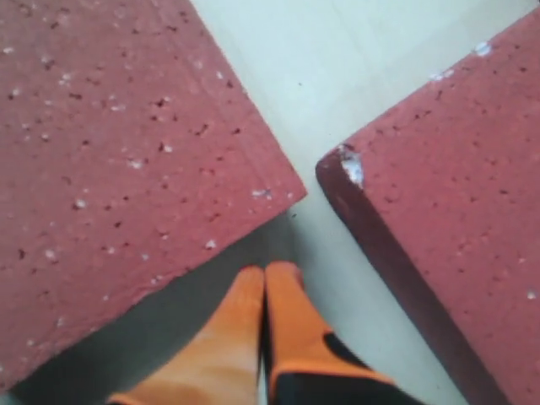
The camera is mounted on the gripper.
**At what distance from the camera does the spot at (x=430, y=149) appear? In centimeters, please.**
11.5 cm.

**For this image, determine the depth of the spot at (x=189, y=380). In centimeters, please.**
6.4 cm.

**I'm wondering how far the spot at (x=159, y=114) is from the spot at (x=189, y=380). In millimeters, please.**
66 mm.

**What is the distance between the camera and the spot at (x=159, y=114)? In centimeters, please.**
10.6 cm.

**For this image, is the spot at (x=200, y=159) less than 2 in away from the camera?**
Nope.

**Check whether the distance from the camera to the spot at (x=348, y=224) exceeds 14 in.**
Nope.

